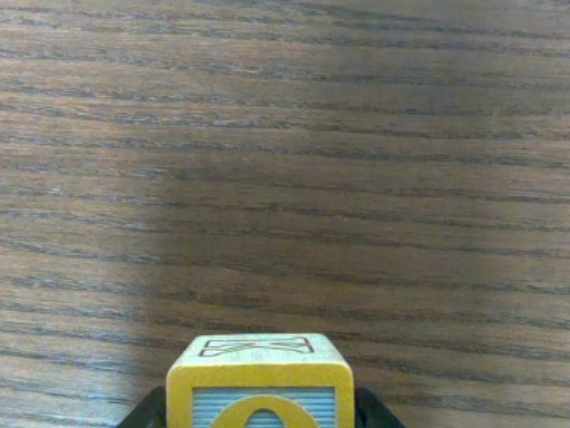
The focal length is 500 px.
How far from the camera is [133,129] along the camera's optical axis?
4.33 inches

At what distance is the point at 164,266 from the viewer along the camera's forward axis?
108mm

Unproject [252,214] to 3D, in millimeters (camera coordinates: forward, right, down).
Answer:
(109, -7, 0)

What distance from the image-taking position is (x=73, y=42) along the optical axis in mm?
111

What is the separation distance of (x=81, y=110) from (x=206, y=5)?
3.6 cm

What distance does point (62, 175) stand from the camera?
0.11 m

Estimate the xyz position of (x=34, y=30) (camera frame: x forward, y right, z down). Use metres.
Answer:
(0.111, -0.056, -0.041)

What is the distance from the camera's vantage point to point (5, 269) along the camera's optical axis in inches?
4.19

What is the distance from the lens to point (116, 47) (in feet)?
0.37

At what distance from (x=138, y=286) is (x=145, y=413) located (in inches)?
1.31

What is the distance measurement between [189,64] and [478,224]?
7.2 centimetres

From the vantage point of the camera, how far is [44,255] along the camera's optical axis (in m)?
0.11

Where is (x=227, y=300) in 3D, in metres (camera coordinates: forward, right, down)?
(0.107, -0.013, 0.019)

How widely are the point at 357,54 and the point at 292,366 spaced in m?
0.07

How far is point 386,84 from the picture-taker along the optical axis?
0.11m

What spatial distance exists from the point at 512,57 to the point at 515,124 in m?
0.01

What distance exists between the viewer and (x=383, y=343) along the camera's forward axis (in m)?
0.11
